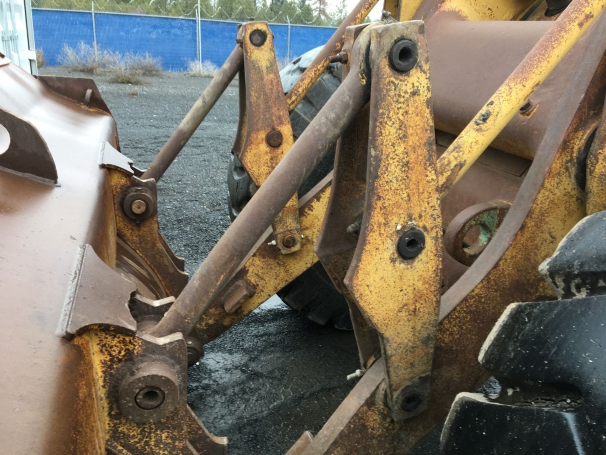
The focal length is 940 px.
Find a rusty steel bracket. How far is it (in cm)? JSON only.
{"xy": [399, 218], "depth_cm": 279.6}
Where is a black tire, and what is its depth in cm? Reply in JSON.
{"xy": [242, 190], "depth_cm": 435.7}
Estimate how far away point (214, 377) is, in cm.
431.6
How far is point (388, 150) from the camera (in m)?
2.763
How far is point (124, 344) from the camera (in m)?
2.652
